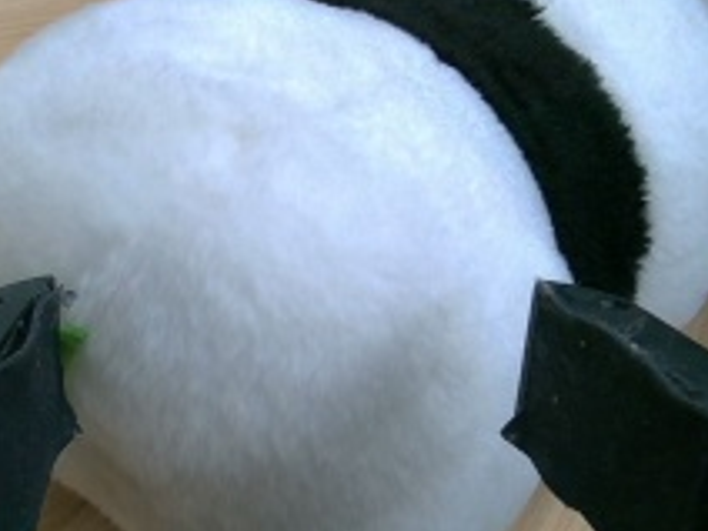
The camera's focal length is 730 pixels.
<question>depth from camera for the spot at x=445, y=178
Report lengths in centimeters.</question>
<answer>14.1 centimeters</answer>
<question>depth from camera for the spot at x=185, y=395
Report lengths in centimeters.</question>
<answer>12.2 centimeters</answer>
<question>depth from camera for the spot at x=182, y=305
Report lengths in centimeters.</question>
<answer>12.2 centimeters</answer>
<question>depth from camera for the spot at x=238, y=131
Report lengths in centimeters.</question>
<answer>13.1 centimeters</answer>
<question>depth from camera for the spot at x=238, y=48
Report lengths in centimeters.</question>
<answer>13.9 centimeters</answer>
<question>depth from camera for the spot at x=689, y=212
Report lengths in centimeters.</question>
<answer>18.0 centimeters</answer>
